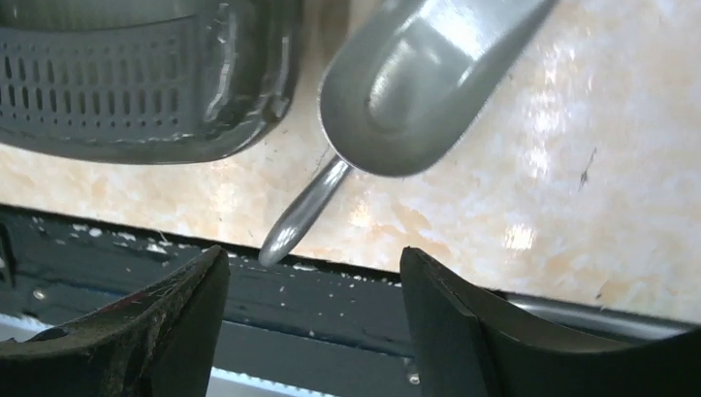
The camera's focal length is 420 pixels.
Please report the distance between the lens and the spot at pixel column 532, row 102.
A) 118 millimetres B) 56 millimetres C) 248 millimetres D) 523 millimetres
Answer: C) 248 millimetres
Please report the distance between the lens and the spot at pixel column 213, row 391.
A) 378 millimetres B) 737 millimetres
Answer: A) 378 millimetres
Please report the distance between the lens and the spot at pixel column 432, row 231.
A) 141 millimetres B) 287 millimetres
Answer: B) 287 millimetres
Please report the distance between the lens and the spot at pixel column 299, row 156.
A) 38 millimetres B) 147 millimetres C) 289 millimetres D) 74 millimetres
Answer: C) 289 millimetres
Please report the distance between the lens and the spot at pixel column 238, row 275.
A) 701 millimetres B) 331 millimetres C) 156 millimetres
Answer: B) 331 millimetres
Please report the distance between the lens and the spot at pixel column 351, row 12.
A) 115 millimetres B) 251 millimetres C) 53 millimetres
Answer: B) 251 millimetres
